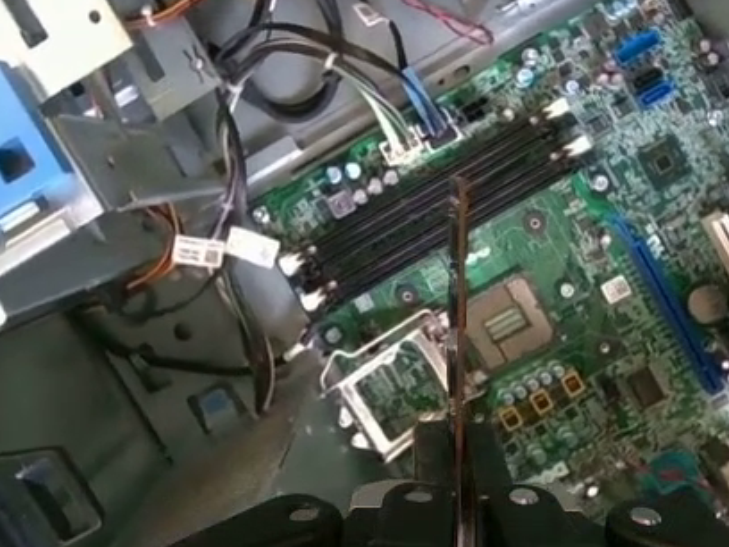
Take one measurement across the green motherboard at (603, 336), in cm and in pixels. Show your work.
Actual size ≈ 24.0 cm
Edges: (458, 87), (690, 484)
Size in the image = √((690 − 458)² + (484 − 87)²) = 460 px
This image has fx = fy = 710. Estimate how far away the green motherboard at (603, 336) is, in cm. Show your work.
Depth = focal length × actual size ÷ size in the image = 710 × 24.0 ÷ 460 = 37.0 cm
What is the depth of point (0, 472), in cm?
22.7
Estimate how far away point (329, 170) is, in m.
0.349
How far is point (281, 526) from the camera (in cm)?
10.6
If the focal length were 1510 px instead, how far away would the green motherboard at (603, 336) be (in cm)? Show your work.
Depth = focal length × actual size ÷ size in the image = 1510 × 24.0 ÷ 460 = 78.8 cm
